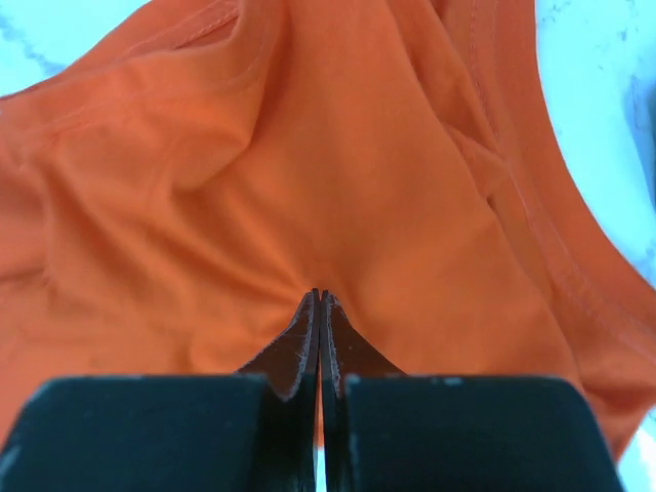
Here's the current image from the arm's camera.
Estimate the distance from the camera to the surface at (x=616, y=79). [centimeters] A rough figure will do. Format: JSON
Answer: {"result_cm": 16}
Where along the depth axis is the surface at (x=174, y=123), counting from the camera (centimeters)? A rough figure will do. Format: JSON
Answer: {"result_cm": 16}
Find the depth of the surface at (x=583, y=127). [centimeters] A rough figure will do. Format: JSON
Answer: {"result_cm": 16}
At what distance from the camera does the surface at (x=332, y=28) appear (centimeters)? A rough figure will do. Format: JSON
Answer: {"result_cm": 16}
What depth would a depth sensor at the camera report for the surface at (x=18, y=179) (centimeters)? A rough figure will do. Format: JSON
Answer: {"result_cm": 17}
